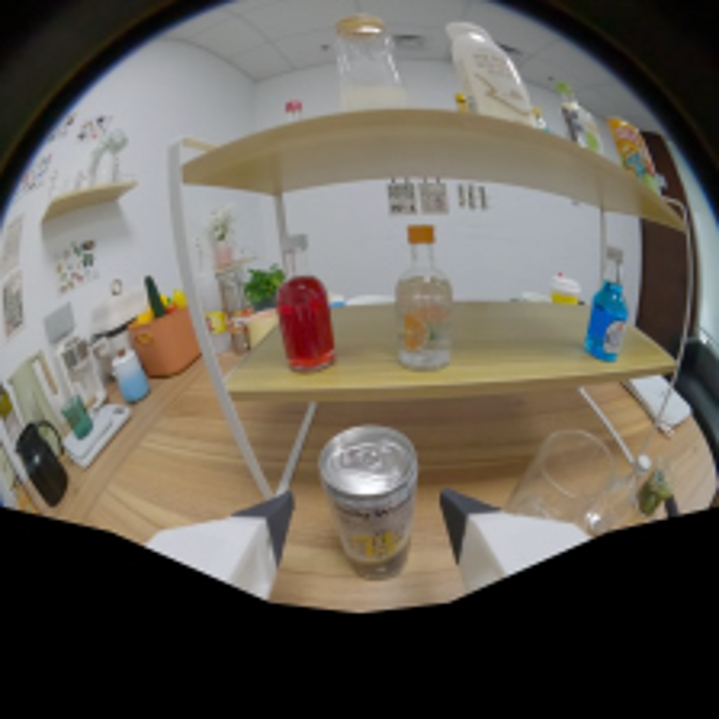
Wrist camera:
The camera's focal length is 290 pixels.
Query: Which one's nearer, the wooden counter seen at <178, 467> or the pale shelf seen at <483, 373>?
Result: Should be the pale shelf.
Query: What's the camera-distance offset of the point at <158, 422> beyond the silver metal can seen at <367, 499> (m)?
Result: That's about 0.294 m.
Query: i need the depth for the point at <133, 312>
Give it in m.
Result: The point at <133, 312> sits about 0.568 m away.
